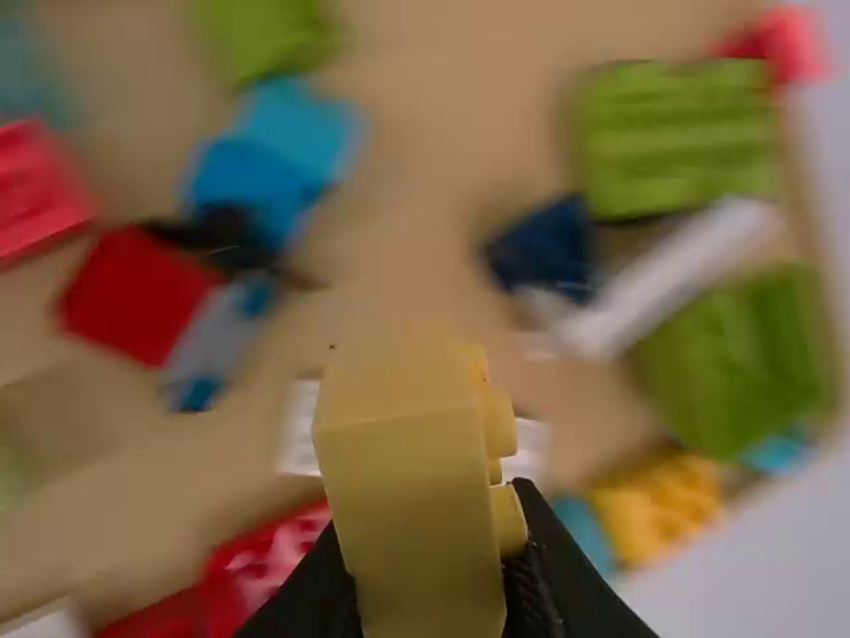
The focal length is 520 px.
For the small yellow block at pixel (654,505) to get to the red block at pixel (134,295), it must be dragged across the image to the left.
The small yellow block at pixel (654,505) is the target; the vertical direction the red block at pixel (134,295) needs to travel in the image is down.
